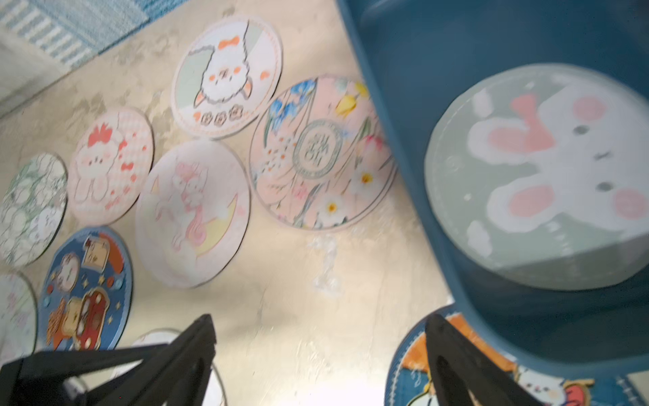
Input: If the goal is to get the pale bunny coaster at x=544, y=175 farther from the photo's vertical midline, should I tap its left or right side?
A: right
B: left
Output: B
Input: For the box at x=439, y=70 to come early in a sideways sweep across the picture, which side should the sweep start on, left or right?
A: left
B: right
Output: B
